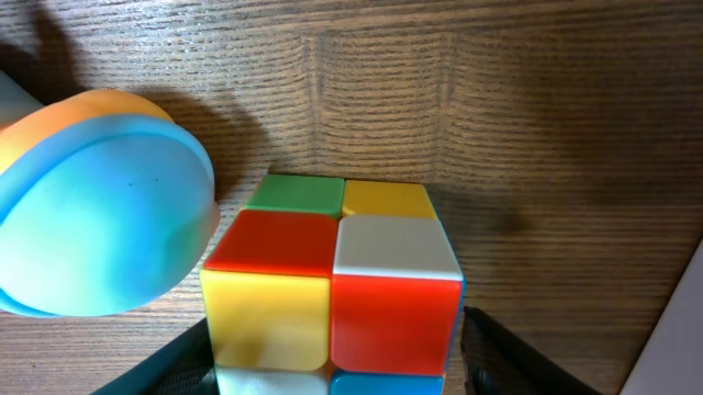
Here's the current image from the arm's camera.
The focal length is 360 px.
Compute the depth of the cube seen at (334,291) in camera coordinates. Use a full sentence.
The estimated depth of the cube seen at (334,291) from the camera is 6.6 cm.
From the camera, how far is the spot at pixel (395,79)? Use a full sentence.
Measured from the camera, the spot at pixel (395,79) is 9.8 cm away.
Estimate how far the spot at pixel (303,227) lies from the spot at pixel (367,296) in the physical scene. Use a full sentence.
The distance from the spot at pixel (367,296) to the spot at pixel (303,227) is 2.2 cm.
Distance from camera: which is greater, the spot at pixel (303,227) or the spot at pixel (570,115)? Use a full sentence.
Between the spot at pixel (303,227) and the spot at pixel (570,115), the one lying at greater depth is the spot at pixel (570,115).
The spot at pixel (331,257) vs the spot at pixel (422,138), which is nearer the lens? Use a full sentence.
Of the spot at pixel (422,138) and the spot at pixel (331,257), the one nearer the lens is the spot at pixel (331,257).
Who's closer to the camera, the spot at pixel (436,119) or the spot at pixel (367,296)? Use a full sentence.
Weighing the spot at pixel (436,119) against the spot at pixel (367,296) for camera distance, the nearer is the spot at pixel (367,296).
